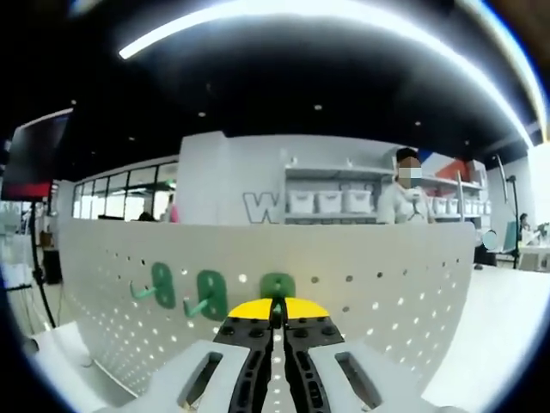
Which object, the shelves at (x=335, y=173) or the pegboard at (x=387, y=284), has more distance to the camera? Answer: shelves
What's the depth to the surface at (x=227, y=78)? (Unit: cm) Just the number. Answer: 167.2
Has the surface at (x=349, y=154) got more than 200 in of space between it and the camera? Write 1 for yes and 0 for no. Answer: 0
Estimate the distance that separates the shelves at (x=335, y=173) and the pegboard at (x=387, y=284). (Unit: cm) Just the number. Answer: 229.0
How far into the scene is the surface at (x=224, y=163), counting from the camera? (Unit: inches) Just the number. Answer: 105.7
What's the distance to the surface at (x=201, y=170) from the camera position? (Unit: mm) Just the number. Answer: 2564
